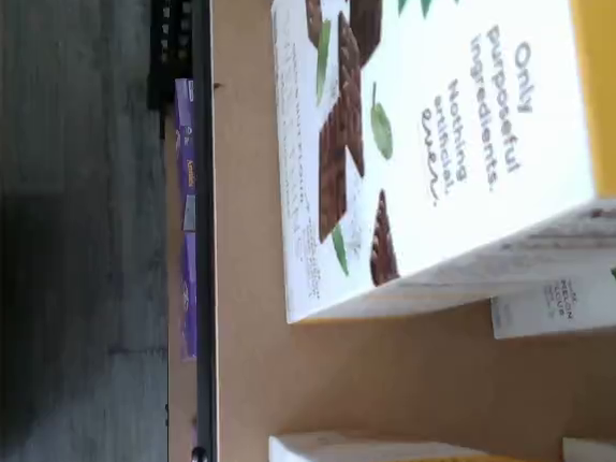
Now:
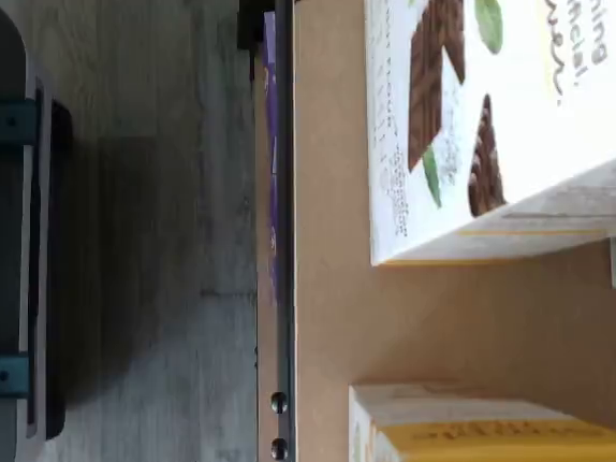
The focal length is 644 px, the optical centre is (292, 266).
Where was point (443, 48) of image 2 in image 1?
[346, 147]
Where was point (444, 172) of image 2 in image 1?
[350, 247]
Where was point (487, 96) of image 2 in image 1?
[382, 190]
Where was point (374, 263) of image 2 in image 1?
[289, 322]
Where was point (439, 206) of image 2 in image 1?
[347, 275]
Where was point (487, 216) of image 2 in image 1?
[386, 285]
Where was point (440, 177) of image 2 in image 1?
[347, 251]
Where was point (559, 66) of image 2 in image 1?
[434, 177]
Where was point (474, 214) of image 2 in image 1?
[376, 283]
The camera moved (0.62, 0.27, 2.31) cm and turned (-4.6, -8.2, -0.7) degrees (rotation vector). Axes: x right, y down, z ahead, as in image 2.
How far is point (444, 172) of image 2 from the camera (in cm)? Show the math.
Same point in image 1: (350, 247)
Lens distortion: small
With the camera's turn undone = (350, 247) rotated by (4.6, 8.2, 0.7) degrees = (446, 195)
Parallax in y = 195 − 172 = 23 px
Pixels from centre = 195 − 266 = -71 px
Depth = (focal length × move down − pixels from centre × move ahead) ÷ parallax = (644 × 0.27 − (-71) × 2.31) ÷ 23 = (173.88 − (-164.01)) ÷ 23 = 337.89 ÷ 23 = 14.7 cm
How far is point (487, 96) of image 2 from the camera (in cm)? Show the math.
Same point in image 1: (382, 190)
Lens distortion: small
With the camera's turn undone = (382, 190) rotated by (4.6, 8.2, 0.7) degrees = (482, 135)
Parallax in y = 135 − 96 = 39 px
Pixels from centre = 135 − 266 = -131 px
Depth = (focal length × move down − pixels from centre × move ahead) ÷ parallax = (644 × 0.27 − (-131) × 2.31) ÷ 39 = (173.88 − (-302.61)) ÷ 39 = 476.49 ÷ 39 = 12.2 cm
